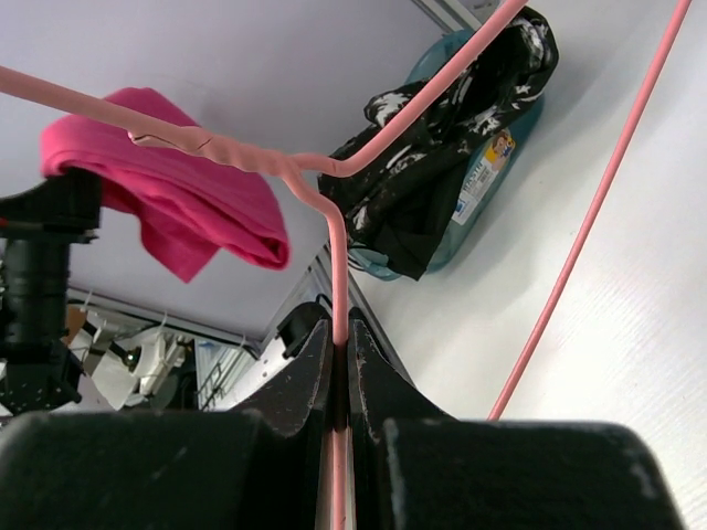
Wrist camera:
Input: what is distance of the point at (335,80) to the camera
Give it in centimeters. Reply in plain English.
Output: That's 70.5cm.
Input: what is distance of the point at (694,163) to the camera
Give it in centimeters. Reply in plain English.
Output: That's 40.2cm.
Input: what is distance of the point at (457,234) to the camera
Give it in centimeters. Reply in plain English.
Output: That's 57.5cm.
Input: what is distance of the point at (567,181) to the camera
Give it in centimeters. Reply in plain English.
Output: That's 50.3cm.
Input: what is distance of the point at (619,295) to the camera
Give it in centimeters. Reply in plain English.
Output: That's 41.6cm.
